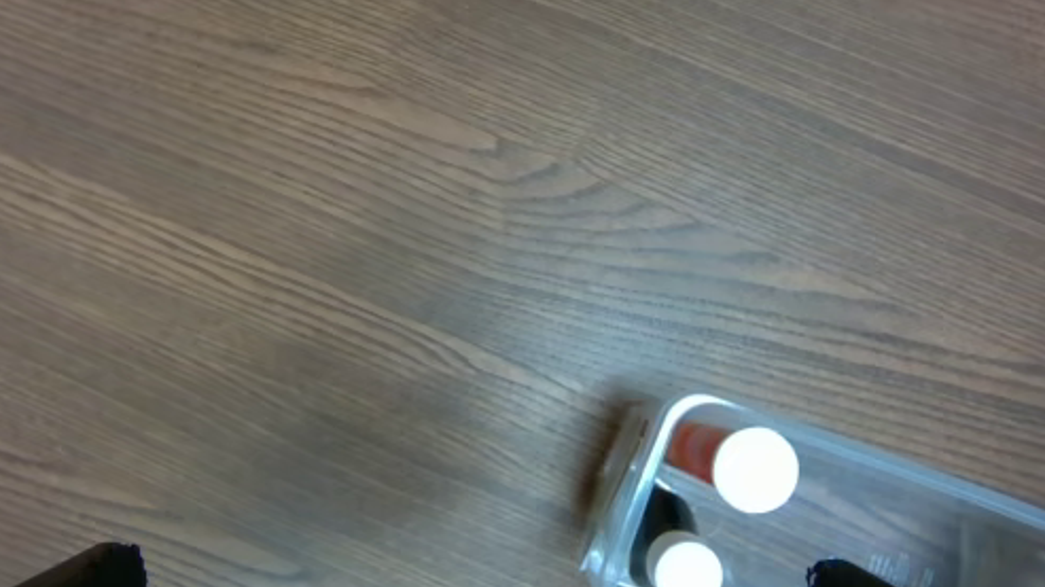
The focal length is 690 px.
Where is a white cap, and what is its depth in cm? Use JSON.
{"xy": [753, 458], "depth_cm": 27.7}
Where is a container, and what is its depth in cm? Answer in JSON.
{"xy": [957, 541], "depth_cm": 42.0}
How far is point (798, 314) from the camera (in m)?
0.42
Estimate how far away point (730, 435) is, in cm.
28.3
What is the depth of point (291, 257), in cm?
41.4
